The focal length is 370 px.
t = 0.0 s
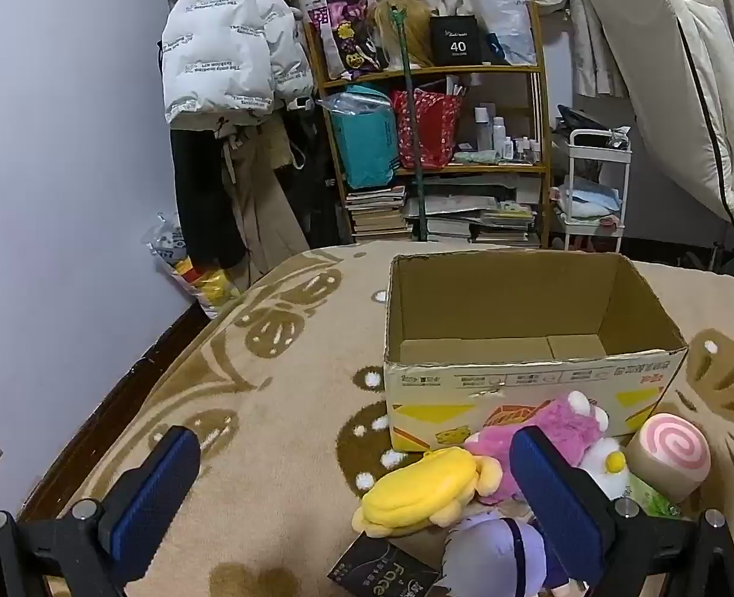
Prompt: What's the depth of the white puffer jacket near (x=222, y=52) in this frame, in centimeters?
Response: Around 69.3 centimeters

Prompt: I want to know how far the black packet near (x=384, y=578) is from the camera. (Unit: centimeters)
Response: Around 19.2 centimeters

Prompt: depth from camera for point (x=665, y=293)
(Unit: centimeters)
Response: Around 42.6 centimeters

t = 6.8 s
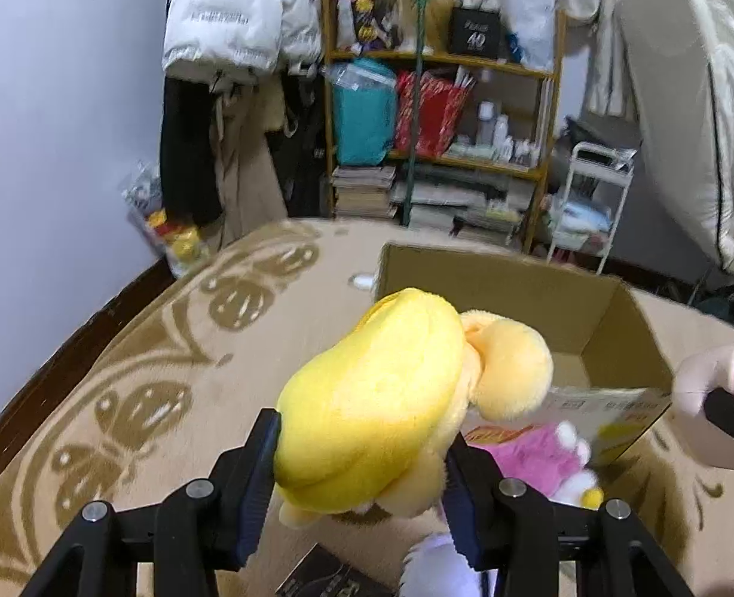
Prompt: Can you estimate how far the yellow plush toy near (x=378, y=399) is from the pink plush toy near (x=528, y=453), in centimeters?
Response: Around 16.5 centimeters

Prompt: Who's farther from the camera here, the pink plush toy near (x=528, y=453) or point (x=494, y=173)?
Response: Point (x=494, y=173)

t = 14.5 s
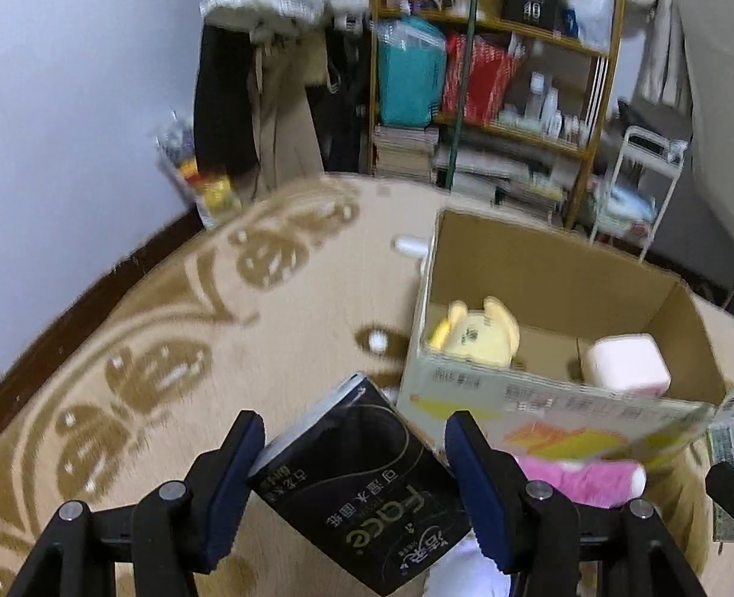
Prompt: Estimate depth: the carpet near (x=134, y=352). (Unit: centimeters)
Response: Around 30.4 centimeters

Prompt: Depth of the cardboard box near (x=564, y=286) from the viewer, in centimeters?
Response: Around 28.9 centimeters

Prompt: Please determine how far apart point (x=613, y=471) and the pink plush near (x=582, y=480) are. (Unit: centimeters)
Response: Around 2.0 centimeters

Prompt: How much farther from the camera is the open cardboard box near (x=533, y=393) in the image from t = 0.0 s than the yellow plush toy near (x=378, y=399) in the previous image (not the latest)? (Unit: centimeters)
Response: 14.5 centimeters

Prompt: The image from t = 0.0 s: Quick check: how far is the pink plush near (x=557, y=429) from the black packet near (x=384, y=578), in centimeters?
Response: Around 15.1 centimeters

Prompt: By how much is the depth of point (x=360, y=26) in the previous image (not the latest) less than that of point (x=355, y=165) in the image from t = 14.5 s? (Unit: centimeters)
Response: 32.4 centimeters

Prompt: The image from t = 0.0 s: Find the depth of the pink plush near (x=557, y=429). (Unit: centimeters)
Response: Around 20.8 centimeters

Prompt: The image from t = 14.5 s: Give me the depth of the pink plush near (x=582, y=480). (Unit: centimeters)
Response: Around 16.7 centimeters

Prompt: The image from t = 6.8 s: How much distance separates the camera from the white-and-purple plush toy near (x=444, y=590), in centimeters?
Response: Around 16.3 centimeters

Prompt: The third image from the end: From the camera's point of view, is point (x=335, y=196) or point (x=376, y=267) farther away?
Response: Point (x=335, y=196)

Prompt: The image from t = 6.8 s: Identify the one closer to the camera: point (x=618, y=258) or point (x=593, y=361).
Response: Point (x=593, y=361)

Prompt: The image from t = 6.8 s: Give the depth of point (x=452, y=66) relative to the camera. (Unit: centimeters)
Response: Around 90.2 centimeters

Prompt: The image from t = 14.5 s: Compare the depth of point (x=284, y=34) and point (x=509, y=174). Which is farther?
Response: Point (x=509, y=174)

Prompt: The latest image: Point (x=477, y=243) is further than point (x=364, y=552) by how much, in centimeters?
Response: Around 19.4 centimeters

